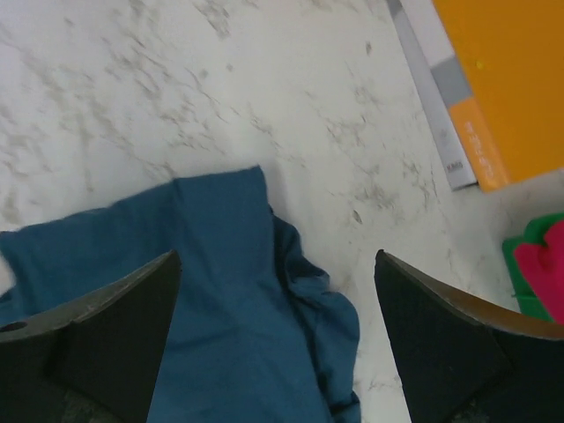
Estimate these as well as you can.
When you look at this photo, can you tell me which of the two, the point at <213, 201> or the point at <441, 18>, is positioned farther away from the camera that took it?

The point at <441, 18>

From the camera, how far is the point at <511, 63> (cm)?

Approximately 32.1cm

Need depth of the point at <115, 260> from the camera. Report lengths in cm.

Approximately 25.0cm

What depth does the camera see the point at <251, 188> at (cm)?

Approximately 27.1cm

From where the camera stands, is the point at <492, 372> or the point at <189, 155> closer?

The point at <492, 372>

Between the point at <213, 201> and the point at <441, 18>, what's the distance (cm)?

Approximately 26.9cm

how far between the point at <251, 188> and the point at <511, 63>
Report lengths in cm.

Approximately 27.4cm

